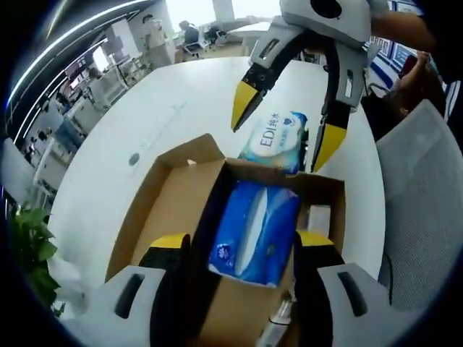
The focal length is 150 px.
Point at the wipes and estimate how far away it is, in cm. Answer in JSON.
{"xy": [278, 137], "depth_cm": 22.8}
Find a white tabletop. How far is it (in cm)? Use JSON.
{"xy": [145, 108], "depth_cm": 48.0}
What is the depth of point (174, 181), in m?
0.250
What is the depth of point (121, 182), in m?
0.305
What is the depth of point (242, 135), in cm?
32.9
